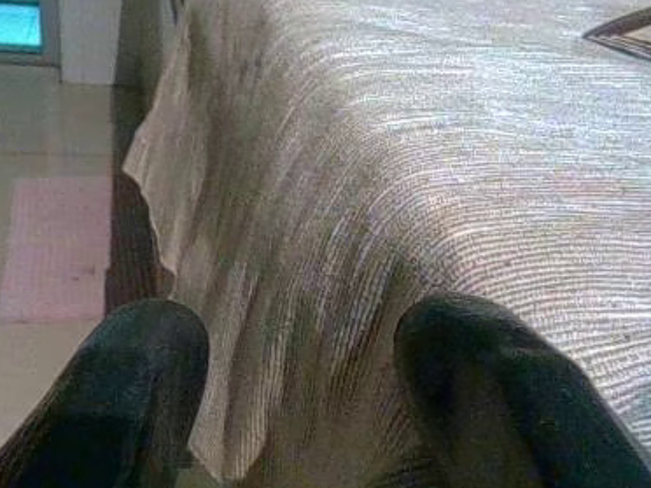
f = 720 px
I'm wondering how far pixel (188, 417) is from pixel (637, 403). Use centimetres. A rough figure will do. Number only.
Answer: 6
I'm checking: pixel (79, 417) further than 10 cm from the camera?
Answer: No.
Can you see whether pixel (608, 177) or pixel (637, 403) is farther from the camera?
Answer: pixel (608, 177)
